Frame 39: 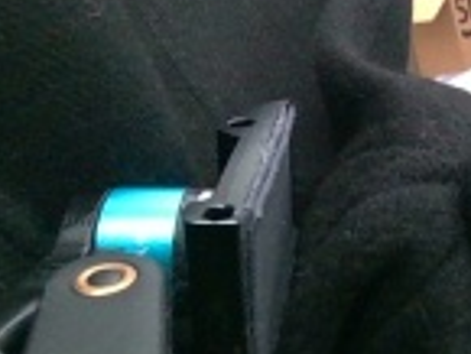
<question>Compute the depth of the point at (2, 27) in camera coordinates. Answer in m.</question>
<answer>About 0.140 m</answer>
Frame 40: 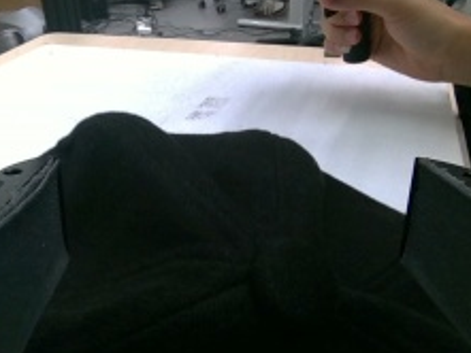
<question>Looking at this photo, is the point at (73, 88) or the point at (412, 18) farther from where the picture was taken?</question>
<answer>The point at (73, 88)</answer>
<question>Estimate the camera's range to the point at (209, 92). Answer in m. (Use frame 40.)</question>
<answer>About 0.489 m</answer>
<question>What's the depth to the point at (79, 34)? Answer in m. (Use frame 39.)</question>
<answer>About 0.144 m</answer>
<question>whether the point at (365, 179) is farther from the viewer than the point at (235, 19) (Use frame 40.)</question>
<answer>No</answer>
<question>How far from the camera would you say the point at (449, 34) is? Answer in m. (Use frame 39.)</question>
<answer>About 2.869 m</answer>
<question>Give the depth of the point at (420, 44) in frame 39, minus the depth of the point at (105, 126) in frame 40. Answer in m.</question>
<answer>2.759 m</answer>
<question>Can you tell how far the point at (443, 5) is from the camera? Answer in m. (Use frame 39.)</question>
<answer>About 2.846 m</answer>
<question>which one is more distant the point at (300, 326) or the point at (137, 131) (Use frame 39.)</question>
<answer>The point at (137, 131)</answer>
